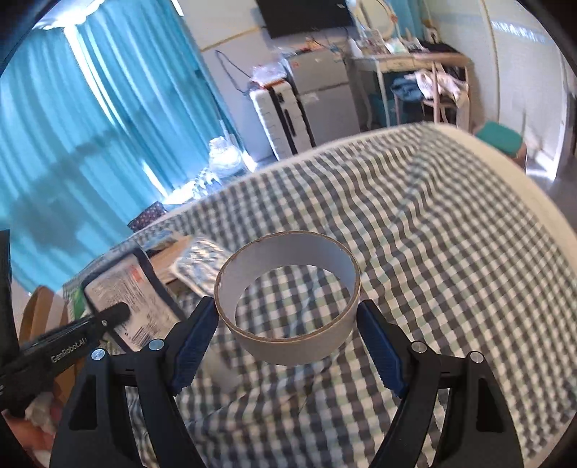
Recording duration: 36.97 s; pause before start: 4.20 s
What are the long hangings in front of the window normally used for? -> Blocking light and giving privacy
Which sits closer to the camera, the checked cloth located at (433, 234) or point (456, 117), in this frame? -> the checked cloth located at (433, 234)
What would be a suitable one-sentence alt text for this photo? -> A gripper holds a round, pale ring-shaped object above a bed-like surface with a black-and-white checked cover.
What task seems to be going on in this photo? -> Picking up or moving a round object
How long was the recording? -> 36.97 s
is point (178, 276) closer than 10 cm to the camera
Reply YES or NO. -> NO
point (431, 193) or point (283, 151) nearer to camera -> point (431, 193)
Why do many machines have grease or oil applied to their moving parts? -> Lubrication reduces friction and wear between the moving parts.
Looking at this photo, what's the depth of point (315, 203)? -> about 27.4 cm
